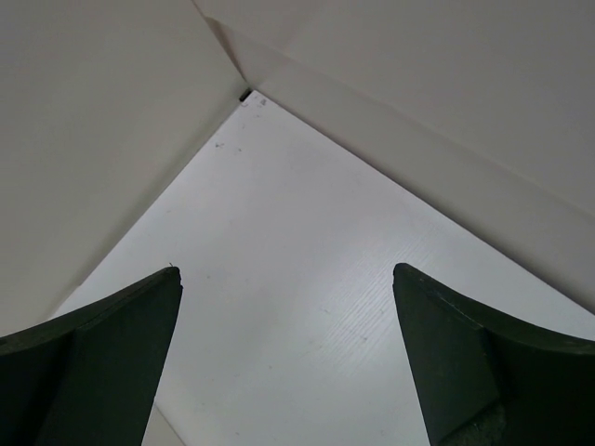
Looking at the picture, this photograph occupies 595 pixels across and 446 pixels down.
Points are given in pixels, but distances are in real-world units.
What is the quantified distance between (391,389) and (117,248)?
0.460m

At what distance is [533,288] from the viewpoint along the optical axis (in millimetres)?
397

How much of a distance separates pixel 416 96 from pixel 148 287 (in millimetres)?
271

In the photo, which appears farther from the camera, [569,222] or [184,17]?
[184,17]

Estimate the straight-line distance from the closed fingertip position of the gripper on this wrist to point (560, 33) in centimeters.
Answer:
17.9

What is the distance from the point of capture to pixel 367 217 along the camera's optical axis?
47.9 centimetres

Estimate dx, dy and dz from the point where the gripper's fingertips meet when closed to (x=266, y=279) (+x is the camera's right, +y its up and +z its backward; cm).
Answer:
(-3.9, -5.3, -34.6)

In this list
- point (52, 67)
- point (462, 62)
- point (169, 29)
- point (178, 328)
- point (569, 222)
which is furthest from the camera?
point (178, 328)

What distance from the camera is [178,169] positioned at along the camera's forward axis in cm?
60.5

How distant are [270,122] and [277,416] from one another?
41.6 centimetres

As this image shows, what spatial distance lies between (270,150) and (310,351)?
29.5 centimetres

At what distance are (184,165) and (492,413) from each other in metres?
0.596

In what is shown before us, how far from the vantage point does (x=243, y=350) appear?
0.474m

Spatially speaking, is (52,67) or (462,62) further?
(52,67)

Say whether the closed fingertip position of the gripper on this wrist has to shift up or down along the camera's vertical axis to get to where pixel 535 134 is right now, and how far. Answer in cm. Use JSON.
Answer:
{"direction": "up", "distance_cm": 8.0}

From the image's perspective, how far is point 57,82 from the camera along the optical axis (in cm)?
40.6

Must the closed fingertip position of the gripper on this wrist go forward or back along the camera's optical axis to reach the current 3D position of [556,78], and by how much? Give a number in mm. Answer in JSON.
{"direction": "forward", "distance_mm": 50}

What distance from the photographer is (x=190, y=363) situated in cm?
49.0

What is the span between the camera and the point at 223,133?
60.0cm

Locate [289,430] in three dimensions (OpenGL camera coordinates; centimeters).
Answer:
(-1.1, -24.0, -42.7)

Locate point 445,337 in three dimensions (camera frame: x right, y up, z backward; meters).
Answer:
(0.038, -0.029, -0.096)

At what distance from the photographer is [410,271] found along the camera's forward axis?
130 millimetres

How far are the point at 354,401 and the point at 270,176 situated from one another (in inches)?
12.63

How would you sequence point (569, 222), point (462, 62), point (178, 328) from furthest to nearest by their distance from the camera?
point (178, 328), point (569, 222), point (462, 62)

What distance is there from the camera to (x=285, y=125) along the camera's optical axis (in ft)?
1.855

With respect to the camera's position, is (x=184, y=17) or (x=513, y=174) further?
(x=184, y=17)

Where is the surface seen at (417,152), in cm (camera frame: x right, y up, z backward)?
(12.5, 7.7, -38.6)
